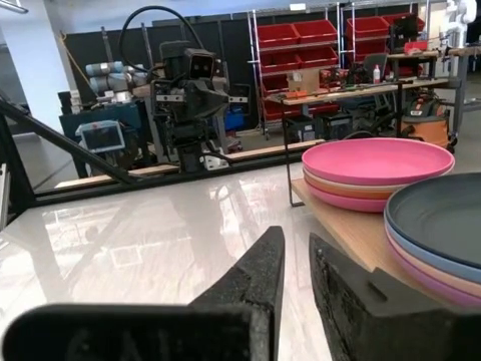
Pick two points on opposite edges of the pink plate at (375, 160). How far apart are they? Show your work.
Physical size ≈ 18.6 cm
Opposite edges: (303, 161), (453, 161)
Apparent size = 453 - 303 = 150 px
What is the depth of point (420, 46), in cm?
350.7
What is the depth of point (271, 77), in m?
3.66
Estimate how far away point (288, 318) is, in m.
0.31
